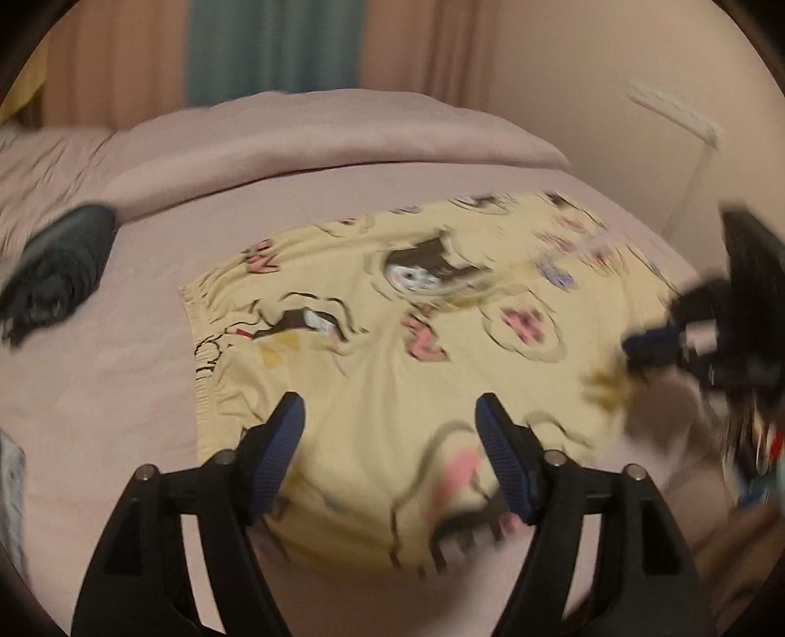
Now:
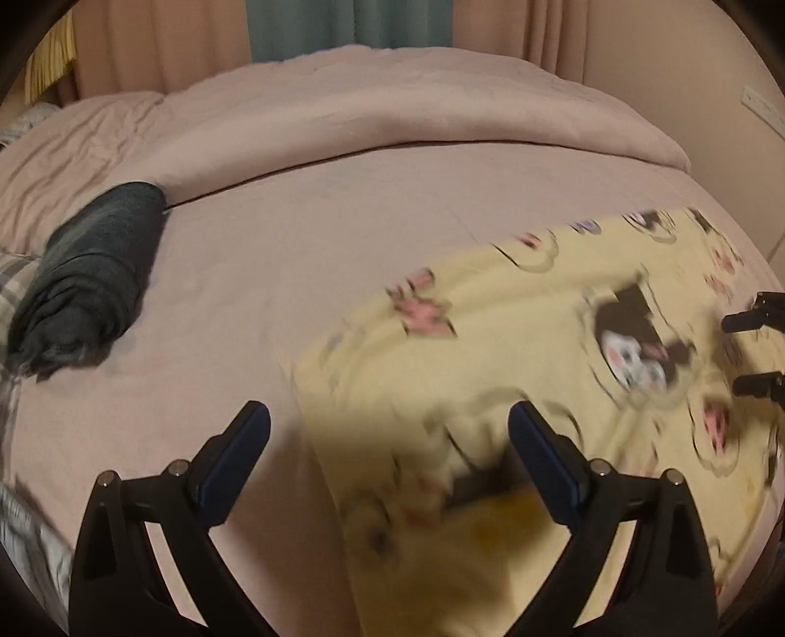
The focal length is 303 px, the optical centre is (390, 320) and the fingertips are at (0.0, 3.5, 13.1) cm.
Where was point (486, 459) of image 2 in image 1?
[279, 322]
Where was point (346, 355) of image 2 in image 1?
[212, 281]
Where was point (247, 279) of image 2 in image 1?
[166, 261]
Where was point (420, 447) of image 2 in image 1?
[243, 320]
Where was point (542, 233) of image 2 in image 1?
[360, 216]
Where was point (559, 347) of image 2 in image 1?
[347, 272]
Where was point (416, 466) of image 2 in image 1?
[239, 325]
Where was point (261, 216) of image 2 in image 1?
[180, 226]
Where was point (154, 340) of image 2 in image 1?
[105, 301]
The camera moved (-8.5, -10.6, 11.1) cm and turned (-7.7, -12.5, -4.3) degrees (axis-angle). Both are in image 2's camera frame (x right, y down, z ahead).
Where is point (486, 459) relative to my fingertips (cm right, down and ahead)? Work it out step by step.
In image 1: (279, 322)
Lens distortion: too large to triangulate
Depth by eye: about 13.6 cm
Right of the camera: about 4.8 cm
Down from the camera: about 7.0 cm
From the fingertips = (right, down, depth) - fingertips = (4.8, 7.0, 13.6) - (0.0, 3.5, 13.1) = (4.8, 3.5, 0.5) cm
If I closed now, would that point be between the fingertips? no
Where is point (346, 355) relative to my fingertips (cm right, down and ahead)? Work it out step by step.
In image 1: (212, 281)
Lens distortion: too large to triangulate
Depth by eye: about 17.8 cm
Right of the camera = (x - centre x) * depth / focal length = (346 - 390) * 17.8 / 303 = -2.6 cm
Down from the camera = (y - centre y) * depth / focal length = (355 - 320) * 17.8 / 303 = 2.1 cm
From the fingertips = (right, down, depth) - fingertips = (-2.6, 2.1, 17.8) - (0.0, 3.5, 13.1) = (-2.6, -1.4, 4.7) cm
If I closed now, would that point be between the fingertips? no
